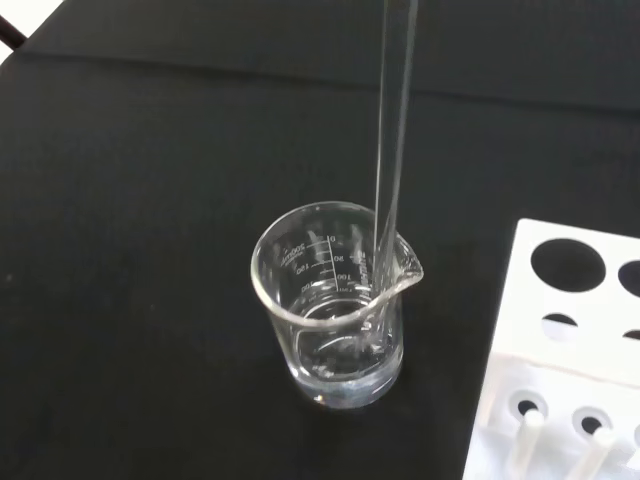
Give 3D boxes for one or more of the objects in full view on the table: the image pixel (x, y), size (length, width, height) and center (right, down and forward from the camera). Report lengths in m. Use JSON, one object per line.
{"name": "clear glass beaker", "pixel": [311, 269], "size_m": [0.066, 0.065, 0.095], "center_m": [0.008, 0.038, 0.304]}

